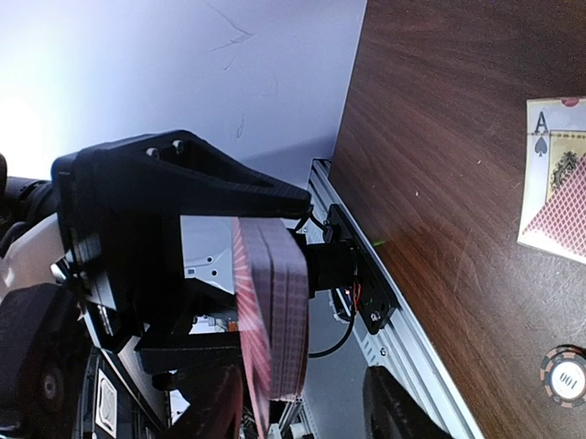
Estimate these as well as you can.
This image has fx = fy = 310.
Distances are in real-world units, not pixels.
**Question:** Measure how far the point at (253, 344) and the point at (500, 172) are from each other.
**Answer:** Roughly 8.1 inches.

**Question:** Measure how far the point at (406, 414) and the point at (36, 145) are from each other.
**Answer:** Roughly 23.9 inches.

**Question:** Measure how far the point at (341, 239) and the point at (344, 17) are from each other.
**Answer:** Roughly 13.3 inches.

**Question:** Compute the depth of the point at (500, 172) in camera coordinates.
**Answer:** Its depth is about 7.7 inches.

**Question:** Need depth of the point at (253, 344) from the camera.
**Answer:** 3.8 inches or so.

